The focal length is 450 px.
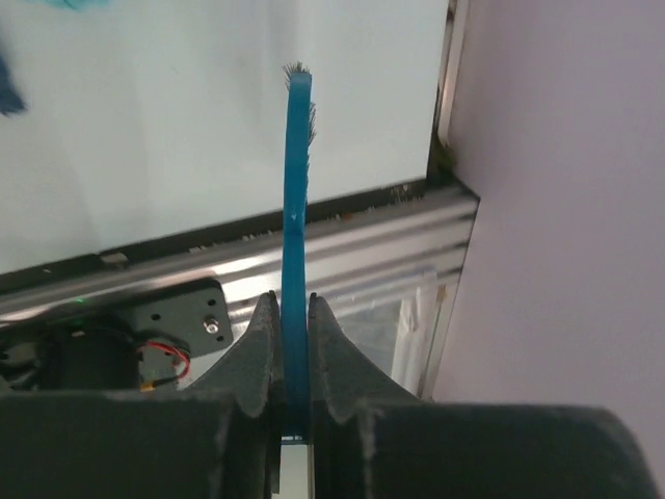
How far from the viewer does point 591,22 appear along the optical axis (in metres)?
0.250

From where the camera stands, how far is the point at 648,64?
23.0 centimetres

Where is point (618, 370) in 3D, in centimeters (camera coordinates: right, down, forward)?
(18.2, 7.7, 29.6)

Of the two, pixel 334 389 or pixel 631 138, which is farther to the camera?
pixel 631 138

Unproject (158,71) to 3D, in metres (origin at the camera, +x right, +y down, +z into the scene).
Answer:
(-0.092, -0.094, 0.230)

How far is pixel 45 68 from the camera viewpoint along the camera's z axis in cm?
20.9

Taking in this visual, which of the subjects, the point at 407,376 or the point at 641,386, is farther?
the point at 407,376

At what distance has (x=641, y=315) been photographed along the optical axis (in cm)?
27.1

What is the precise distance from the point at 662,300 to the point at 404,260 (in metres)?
0.180

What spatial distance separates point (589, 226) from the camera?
0.944 feet

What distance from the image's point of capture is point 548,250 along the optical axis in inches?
12.84

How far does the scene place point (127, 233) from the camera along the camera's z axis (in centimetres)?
27.8

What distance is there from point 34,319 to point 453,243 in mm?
331

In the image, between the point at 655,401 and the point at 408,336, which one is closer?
the point at 655,401

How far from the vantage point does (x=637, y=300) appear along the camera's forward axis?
272 millimetres

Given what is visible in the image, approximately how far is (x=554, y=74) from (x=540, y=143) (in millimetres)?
44

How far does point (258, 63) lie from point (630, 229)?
0.229m

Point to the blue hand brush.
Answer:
[296,187]
